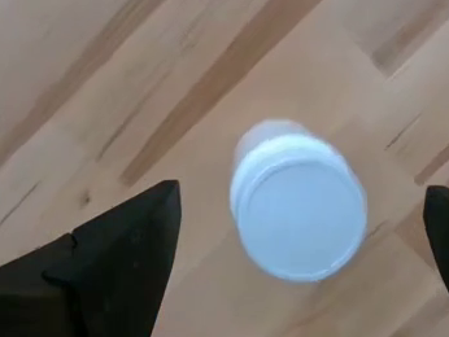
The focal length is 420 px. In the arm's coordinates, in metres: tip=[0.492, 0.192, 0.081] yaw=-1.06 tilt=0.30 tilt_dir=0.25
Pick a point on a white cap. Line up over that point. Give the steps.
White cap: pixel (299, 198)
Spot straight below the gripper: (308, 204)
Gap right in the image ≈ -0.003 m
Gap up in the image ≈ 0.001 m
Image right, in the arm's axes = (cos(yaw), sin(yaw)) = (cos(-1.06), sin(-1.06)) = (0.489, -0.872)
Image up, in the arm's axes = (-sin(yaw), cos(yaw)) = (0.872, 0.489)
Move = gap right × image right + gap up × image up = -0.003 × (0.489, -0.872) + 0.001 × (0.872, 0.489) = (-0.001, 0.003) m
Target = tip + move = (0.492, 0.192) + (-0.001, 0.003) = (0.491, 0.195) m
Distance to move = √((-0.001)² + 0.003²) = 0.003 m
Lined up before the move (within 0.02 m)? 0.003 < 0.02, so yes
